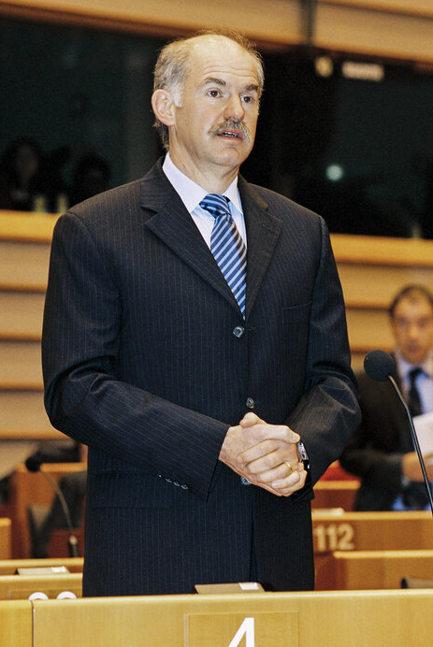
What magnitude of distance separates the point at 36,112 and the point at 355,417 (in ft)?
28.3

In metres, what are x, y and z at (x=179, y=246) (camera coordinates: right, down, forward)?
(-0.07, -0.15, 3.86)

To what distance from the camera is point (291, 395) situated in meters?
3.93

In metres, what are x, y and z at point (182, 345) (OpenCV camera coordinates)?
(-0.06, 0.04, 3.74)

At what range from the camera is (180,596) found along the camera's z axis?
105 inches

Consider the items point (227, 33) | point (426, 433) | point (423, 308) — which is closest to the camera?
point (227, 33)

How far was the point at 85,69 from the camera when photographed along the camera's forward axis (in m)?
12.4

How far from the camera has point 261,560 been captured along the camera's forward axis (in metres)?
3.62

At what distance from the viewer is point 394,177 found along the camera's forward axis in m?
13.8

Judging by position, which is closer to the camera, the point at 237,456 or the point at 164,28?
the point at 237,456

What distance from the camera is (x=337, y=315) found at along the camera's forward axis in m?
4.11

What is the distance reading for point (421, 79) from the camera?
1410 cm

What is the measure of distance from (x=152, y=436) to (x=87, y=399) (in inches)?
5.5

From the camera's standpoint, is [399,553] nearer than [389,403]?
Yes

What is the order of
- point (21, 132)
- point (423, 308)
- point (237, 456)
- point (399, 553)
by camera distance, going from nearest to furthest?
point (237, 456), point (399, 553), point (423, 308), point (21, 132)

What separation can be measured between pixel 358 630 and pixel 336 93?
433 inches

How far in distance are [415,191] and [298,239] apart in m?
10.1

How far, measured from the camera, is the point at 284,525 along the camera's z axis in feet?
12.2

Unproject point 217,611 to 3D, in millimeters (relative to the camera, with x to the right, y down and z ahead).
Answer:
(1, 385, 2658)

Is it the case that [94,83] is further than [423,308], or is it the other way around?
[94,83]

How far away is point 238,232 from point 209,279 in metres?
0.28

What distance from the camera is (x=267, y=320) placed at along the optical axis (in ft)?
12.6

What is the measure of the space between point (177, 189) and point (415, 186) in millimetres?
10053
